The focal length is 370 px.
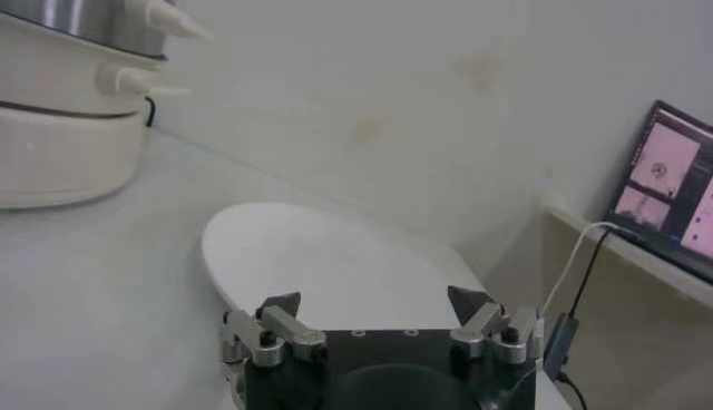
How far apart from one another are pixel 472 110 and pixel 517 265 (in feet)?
1.13

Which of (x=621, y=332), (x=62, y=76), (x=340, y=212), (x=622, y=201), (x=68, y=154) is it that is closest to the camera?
(x=62, y=76)

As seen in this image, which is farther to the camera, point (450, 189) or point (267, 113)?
point (450, 189)

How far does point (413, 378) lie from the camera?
0.13 m

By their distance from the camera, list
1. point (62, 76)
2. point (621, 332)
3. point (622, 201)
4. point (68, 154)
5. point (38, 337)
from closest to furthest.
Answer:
1. point (38, 337)
2. point (62, 76)
3. point (68, 154)
4. point (622, 201)
5. point (621, 332)

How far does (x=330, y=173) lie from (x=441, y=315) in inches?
14.34

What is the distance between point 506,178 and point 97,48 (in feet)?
2.20

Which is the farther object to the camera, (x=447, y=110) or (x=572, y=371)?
(x=572, y=371)

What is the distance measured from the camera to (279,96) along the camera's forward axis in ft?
2.13

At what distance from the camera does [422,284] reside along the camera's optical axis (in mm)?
481

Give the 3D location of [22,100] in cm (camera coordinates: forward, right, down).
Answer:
(25.9, -24.0, -7.9)

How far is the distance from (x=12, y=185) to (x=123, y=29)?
147mm

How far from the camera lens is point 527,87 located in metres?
0.68

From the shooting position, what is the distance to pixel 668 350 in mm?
819

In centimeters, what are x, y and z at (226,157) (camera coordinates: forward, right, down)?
(66.3, -24.0, -9.8)

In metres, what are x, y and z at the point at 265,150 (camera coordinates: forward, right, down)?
(0.672, -0.172, -0.111)

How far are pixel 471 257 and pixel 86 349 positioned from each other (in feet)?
2.24

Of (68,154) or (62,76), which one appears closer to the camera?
(62,76)

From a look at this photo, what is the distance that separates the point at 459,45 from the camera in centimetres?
65.1

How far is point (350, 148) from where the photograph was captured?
2.249ft

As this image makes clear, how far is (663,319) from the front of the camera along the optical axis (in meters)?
0.79

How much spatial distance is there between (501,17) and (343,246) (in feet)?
1.64

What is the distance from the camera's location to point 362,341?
0.16 m
